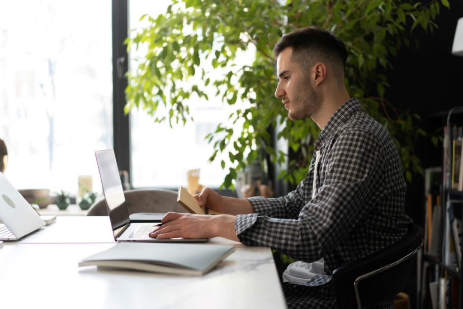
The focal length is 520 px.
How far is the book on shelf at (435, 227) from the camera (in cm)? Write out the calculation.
Endpoints: (438, 205), (432, 256)
Physical size ≈ 25.9 cm
Apparent size = √((438 − 432)² + (256 − 205)²) = 51 px
Depth = focal length × physical size ÷ apparent size = 520 × 25.9 ÷ 51 = 264.1 cm
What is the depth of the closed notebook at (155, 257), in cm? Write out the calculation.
Endpoints: (82, 259), (222, 261)
Physical size ≈ 29.4 cm
Apparent size = √((222 − 82)² + (261 − 259)²) = 140 px
Depth = focal length × physical size ÷ apparent size = 520 × 29.4 ÷ 140 = 109.2 cm
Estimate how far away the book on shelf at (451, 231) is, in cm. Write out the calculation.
Endpoints: (449, 194), (448, 265)
Physical size ≈ 33.3 cm
Apparent size = √((449 − 448)² + (265 − 194)²) = 71 px
Depth = focal length × physical size ÷ apparent size = 520 × 33.3 ÷ 71 = 243.9 cm
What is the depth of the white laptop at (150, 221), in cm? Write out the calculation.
Endpoints: (97, 150), (195, 242)
Physical size ≈ 38.0 cm
Apparent size = √((195 − 97)² + (242 − 150)²) = 134 px
Depth = focal length × physical size ÷ apparent size = 520 × 38.0 ÷ 134 = 147.5 cm
